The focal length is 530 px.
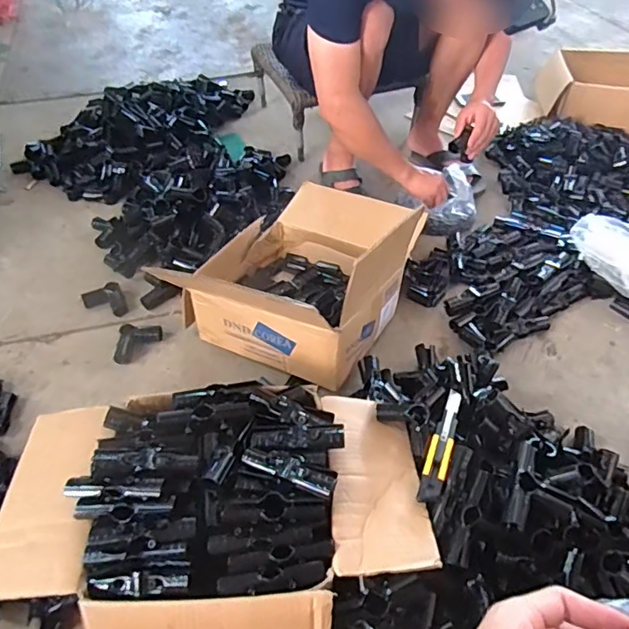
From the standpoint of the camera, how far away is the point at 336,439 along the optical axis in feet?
2.499

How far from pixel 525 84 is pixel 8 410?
213.2cm

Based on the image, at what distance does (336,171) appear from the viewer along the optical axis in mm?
1434

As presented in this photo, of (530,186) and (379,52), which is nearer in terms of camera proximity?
(379,52)

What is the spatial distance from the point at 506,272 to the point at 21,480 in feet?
3.286

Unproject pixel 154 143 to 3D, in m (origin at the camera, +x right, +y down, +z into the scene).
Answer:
(-0.459, -0.492, 1.523)

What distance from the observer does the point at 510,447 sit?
0.822m

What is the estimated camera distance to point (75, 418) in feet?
2.639

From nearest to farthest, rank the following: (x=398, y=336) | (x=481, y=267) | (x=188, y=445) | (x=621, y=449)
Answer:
(x=188, y=445), (x=621, y=449), (x=398, y=336), (x=481, y=267)

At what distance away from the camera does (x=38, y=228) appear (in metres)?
1.353

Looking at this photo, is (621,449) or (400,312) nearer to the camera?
(621,449)

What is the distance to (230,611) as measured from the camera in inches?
26.44

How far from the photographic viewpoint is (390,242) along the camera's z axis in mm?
898

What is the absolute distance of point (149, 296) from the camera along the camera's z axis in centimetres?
116.4

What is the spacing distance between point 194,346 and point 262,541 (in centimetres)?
49.0

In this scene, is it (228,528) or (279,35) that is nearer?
(228,528)

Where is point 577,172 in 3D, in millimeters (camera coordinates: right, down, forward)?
(735, -399, 1480)

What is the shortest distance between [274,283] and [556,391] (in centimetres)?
59.1

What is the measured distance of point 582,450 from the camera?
92.1 cm

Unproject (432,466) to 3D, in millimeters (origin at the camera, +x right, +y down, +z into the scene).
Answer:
(170, 218, 776)

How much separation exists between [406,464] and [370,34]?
0.862 meters

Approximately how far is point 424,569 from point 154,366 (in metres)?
0.627

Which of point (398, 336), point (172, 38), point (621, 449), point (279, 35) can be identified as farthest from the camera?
point (172, 38)
